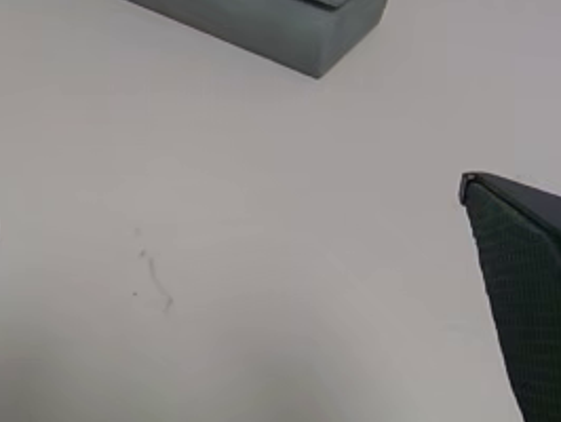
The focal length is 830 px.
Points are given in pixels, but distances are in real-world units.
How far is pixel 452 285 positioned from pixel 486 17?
0.170 m

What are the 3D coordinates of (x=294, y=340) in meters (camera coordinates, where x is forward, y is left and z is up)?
(0.241, -0.003, -0.037)

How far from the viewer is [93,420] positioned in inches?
8.33

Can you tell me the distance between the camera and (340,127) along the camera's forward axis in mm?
316

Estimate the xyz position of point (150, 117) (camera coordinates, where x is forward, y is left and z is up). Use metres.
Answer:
(0.306, 0.048, 0.035)

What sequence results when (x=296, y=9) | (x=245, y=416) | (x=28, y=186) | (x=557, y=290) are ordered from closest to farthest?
(x=557, y=290) → (x=245, y=416) → (x=28, y=186) → (x=296, y=9)

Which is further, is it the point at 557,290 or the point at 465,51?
the point at 465,51

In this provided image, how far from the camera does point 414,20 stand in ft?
1.245

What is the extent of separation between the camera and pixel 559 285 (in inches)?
3.98

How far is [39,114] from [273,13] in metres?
0.102

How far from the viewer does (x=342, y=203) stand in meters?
0.285

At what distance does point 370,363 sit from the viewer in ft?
0.782

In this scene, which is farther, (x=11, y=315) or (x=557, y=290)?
(x=11, y=315)

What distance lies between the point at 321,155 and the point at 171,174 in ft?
0.182

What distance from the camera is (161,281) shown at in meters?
0.249

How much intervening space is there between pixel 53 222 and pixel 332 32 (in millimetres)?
133

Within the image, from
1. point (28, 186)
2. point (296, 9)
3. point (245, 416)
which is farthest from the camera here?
point (296, 9)

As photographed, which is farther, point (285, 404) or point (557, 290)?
point (285, 404)

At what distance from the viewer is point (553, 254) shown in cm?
10.3

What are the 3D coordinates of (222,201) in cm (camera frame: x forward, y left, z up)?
(27.8, 2.0, 0.3)

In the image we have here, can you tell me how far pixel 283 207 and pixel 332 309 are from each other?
0.144 feet

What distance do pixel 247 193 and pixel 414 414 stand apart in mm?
93

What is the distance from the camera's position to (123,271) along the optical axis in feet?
0.820
